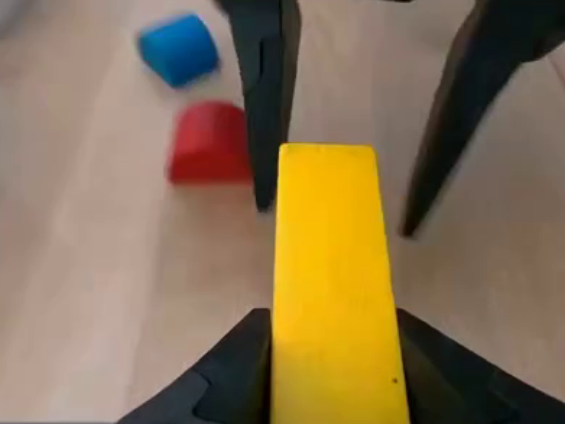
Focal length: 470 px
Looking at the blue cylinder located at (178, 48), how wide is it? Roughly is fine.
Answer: approx. 0.04 m
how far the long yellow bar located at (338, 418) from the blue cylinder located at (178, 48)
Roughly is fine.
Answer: approx. 0.21 m
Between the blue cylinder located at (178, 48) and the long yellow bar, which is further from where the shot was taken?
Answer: the blue cylinder
